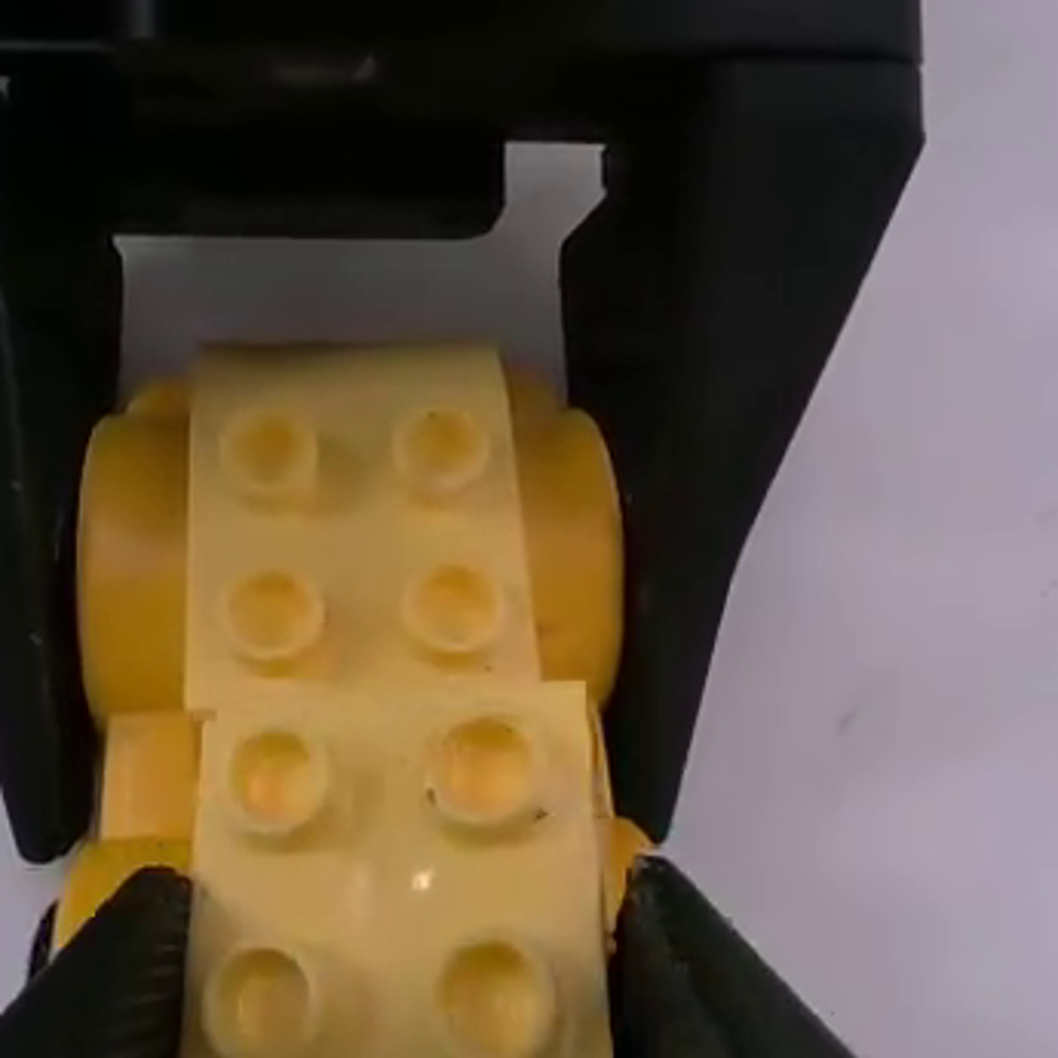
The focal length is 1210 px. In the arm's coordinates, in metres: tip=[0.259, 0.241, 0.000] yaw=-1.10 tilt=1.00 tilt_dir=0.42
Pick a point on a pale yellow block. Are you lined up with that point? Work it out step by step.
Pale yellow block: at (400, 1050)
Where the gripper would land if lowered vertically: (401, 930)
Error right in the picture ~ -0.001 m
Error up in the picture ~ -0.010 m
Picture right, in the arm's axes = (cos(yaw), sin(yaw)) = (cos(-1.10), sin(-1.10)) = (0.454, -0.891)
Picture up, in the arm's axes = (-sin(yaw), cos(yaw)) = (0.891, 0.454)
Move = error right * picture right + error up * picture up = -0.001 * (0.454, -0.891) + (-0.010) * (0.891, 0.454) = (-0.009, -0.004) m
Goal = tip + move = (0.259, 0.241) + (-0.009, -0.004) = (0.250, 0.237) m
Distance to move = sqrt((-0.009)**2 + (-0.004)**2) = 0.010 m
Lined up (within 0.02 m)? 0.010 < 0.02, so yes
